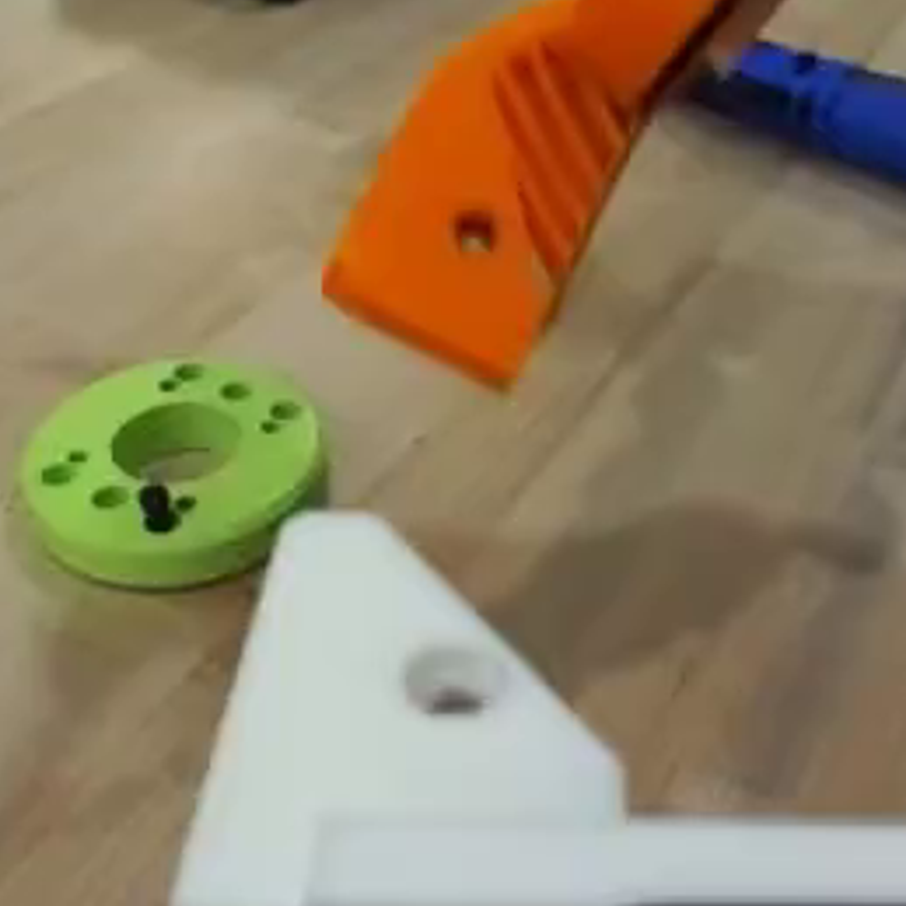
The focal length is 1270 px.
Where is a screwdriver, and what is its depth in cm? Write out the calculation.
Position in the image: (890, 124)
Opposite edges: (873, 172), (901, 82)
Size in pixels = √((901 - 873)² + (172 - 82)²) = 94 px
Physical size ≈ 4.3 cm
Distance = focal length · physical size / size in pixels = 1270 · 4.3 / 94 = 58.1 cm
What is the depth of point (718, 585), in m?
0.39
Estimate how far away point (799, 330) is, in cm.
50.3
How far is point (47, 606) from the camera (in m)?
0.36
